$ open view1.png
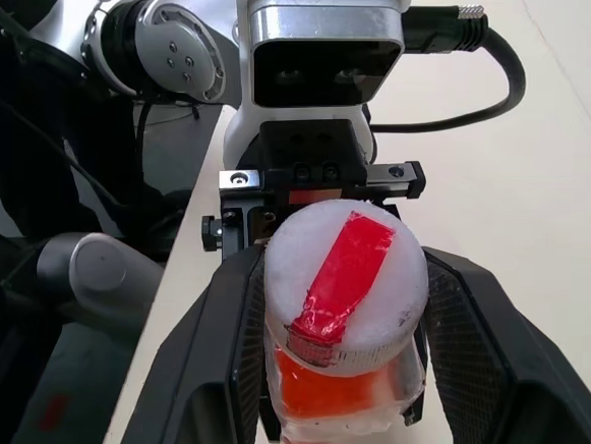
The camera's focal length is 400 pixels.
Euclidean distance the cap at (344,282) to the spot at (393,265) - 1.2 centimetres
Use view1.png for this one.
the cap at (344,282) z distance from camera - 8.1 centimetres
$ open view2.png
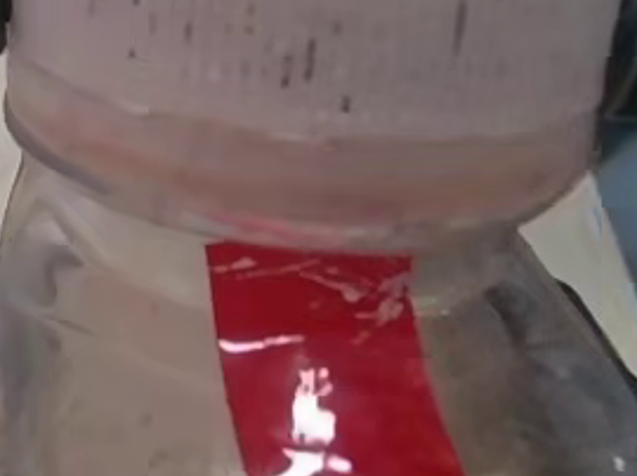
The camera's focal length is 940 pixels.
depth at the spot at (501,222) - 6.5 centimetres
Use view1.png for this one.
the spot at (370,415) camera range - 11.3 centimetres
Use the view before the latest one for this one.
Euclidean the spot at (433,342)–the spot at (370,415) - 4.2 centimetres
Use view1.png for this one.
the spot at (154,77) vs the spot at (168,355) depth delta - 18.6 centimetres
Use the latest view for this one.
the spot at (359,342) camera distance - 6.1 centimetres
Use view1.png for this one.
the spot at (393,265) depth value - 8.5 centimetres
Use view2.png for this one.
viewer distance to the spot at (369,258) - 6.2 centimetres
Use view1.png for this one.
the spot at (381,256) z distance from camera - 8.4 centimetres
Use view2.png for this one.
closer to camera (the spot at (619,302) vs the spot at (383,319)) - The spot at (383,319)
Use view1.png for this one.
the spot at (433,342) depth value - 8.4 centimetres
